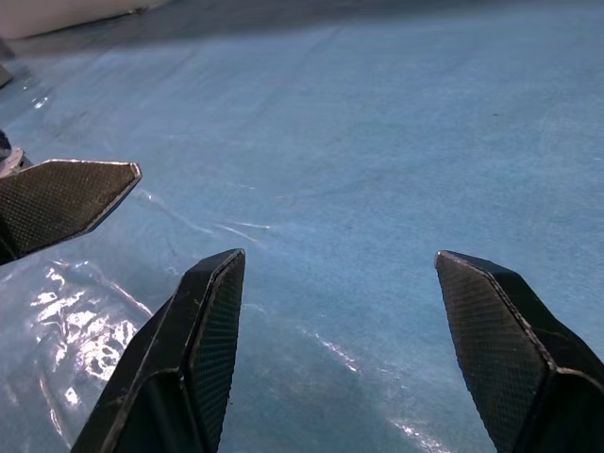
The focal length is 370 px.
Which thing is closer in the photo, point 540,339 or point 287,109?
point 540,339

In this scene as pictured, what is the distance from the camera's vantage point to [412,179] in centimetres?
20.5

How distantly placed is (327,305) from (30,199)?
0.383ft

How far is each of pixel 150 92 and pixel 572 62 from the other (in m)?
0.398

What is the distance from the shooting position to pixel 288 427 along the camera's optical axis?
140mm

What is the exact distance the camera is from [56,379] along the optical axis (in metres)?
0.190

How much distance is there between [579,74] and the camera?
0.751ft

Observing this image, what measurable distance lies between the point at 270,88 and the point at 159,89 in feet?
0.536

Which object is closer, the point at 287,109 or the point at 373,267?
the point at 373,267

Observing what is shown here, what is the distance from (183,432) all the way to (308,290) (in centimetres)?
11.5

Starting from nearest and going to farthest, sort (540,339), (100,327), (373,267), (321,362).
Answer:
(540,339), (321,362), (373,267), (100,327)

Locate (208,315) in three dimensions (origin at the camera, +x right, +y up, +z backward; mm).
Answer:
(-17, -16, -71)

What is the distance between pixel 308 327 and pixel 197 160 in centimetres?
17.8

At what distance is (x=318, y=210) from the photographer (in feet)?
0.689

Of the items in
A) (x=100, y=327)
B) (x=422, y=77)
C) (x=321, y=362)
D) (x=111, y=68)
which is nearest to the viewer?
(x=321, y=362)

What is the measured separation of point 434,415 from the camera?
127mm

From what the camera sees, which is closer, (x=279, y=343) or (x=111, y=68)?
(x=279, y=343)

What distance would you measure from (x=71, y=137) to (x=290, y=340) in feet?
1.273

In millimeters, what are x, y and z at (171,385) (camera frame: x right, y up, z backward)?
(-20, -25, -60)

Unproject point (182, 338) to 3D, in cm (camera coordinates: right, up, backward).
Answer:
(-2.0, -1.9, -6.5)

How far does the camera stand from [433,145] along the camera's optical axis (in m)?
0.221

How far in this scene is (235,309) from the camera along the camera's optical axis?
90 millimetres

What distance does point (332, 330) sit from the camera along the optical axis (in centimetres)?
15.8
